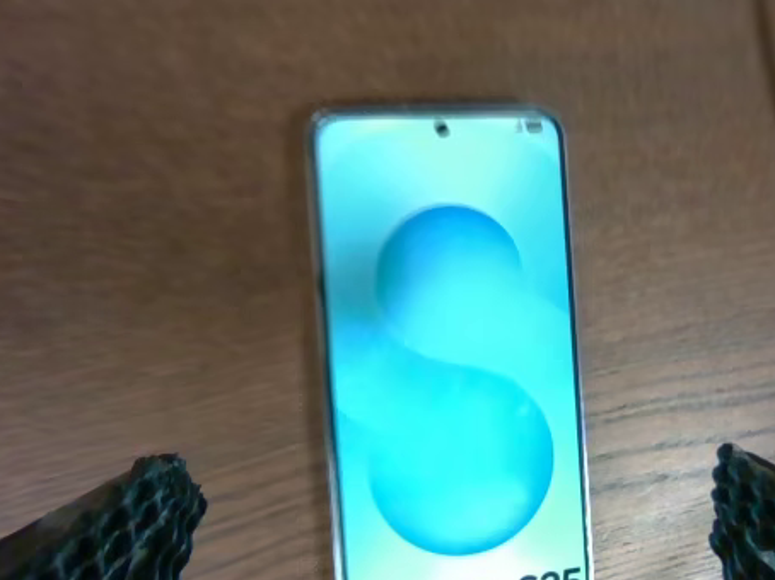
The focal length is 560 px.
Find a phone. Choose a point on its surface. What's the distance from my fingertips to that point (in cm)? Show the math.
Where the fingertips would meet: at (454, 484), depth ≈ 9.5 cm
Phone: at (442, 220), depth ≈ 15.0 cm
Ahead = object depth - fingertip depth = 15.0 - 9.5 = 5.5 cm
Right of the fingertips ≈ -0.4 cm
Down from the fingertips ≈ -5.2 cm
Distance = √(ahead² + right² + down²) = √(5.5² + (-0.4)² + (-5.2)²) = 7.6 cm
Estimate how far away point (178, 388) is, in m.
0.144
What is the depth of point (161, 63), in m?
0.144
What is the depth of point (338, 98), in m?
0.153
